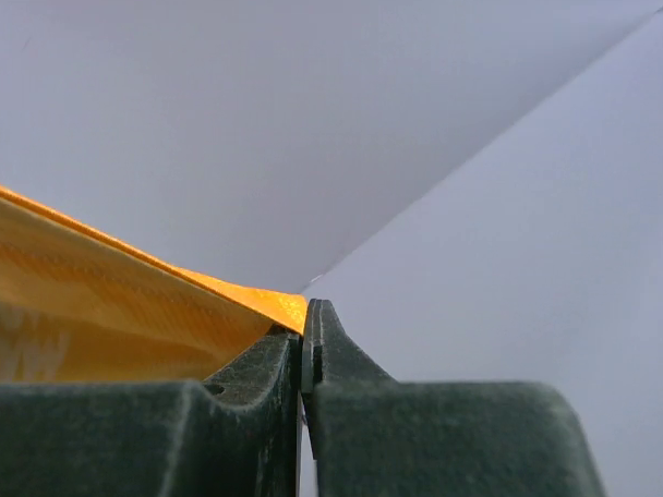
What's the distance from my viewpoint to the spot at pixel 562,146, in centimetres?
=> 58.0
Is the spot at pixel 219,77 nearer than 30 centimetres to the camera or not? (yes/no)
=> No.
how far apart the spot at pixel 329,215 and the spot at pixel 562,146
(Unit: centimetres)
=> 35.2
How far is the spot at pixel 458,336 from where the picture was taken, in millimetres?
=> 515
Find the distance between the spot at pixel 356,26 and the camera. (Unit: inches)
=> 22.0
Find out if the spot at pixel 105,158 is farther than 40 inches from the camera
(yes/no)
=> No.
